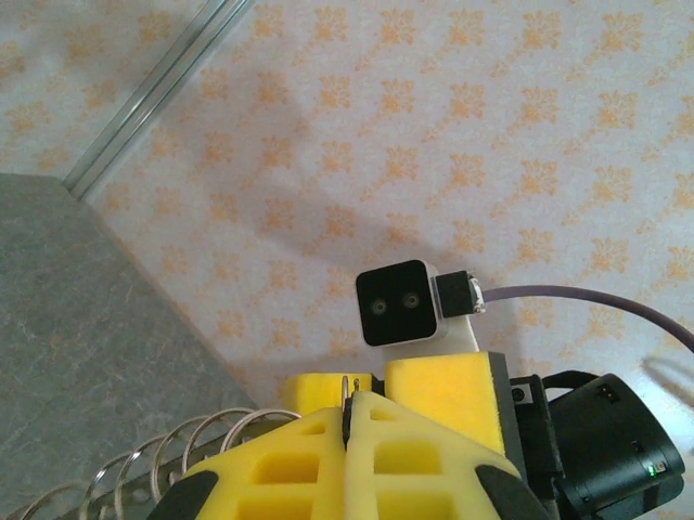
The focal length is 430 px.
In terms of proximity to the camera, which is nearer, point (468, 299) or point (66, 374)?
point (468, 299)

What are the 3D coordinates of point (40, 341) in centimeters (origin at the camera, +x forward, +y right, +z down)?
(45.0, -32.1, 8.6)

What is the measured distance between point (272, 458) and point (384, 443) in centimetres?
1.8

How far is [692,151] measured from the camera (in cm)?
53.8

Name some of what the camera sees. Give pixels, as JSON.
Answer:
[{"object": "keyring", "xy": [347, 386]}]

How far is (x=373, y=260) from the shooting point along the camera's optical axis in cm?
63.9

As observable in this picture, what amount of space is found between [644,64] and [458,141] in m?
0.243

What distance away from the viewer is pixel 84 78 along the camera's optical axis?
0.558 metres

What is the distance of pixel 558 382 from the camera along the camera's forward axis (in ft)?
0.923

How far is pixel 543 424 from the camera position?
0.575 ft

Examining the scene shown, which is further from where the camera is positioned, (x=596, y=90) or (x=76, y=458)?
(x=596, y=90)

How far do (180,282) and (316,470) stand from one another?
27.14 inches

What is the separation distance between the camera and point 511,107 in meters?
0.574

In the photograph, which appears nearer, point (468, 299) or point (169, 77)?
point (468, 299)

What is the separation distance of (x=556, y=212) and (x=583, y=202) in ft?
0.120

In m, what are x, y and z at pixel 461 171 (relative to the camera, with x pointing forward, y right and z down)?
(0.599, 0.168, -0.126)

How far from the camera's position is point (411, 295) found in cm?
22.2

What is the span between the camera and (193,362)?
0.612 metres
